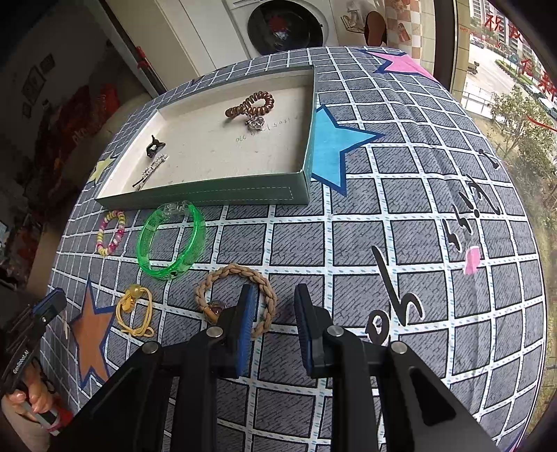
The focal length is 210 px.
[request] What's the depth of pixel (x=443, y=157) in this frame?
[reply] about 5.6in
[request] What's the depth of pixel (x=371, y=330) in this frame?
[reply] about 4.3in
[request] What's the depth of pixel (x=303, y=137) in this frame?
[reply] about 7.5in
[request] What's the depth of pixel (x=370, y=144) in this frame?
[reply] about 6.7in
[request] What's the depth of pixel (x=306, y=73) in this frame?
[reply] about 8.8in
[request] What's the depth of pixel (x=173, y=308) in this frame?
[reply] about 6.1in
